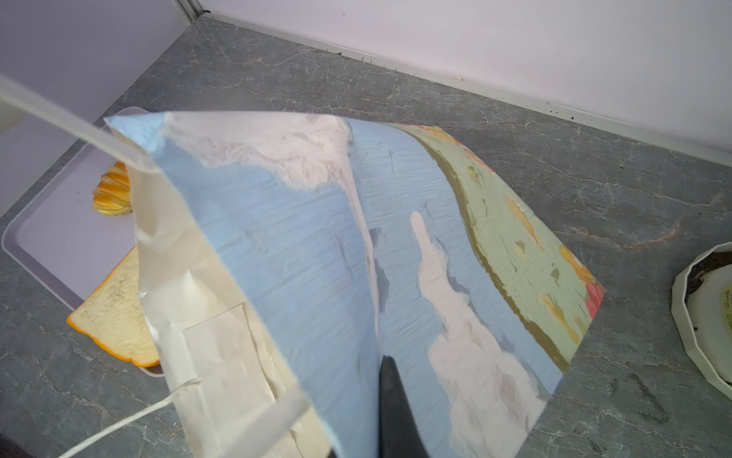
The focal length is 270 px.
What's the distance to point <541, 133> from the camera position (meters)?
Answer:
I'd estimate 0.362 m.
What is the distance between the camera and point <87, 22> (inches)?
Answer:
The depth is 19.1 in.
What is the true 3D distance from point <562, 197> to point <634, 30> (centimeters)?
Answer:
I get 18.6 cm.
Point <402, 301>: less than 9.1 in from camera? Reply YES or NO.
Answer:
YES
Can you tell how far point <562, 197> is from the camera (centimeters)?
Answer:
32.8 cm or so.
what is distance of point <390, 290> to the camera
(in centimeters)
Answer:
About 10.7 cm from the camera.
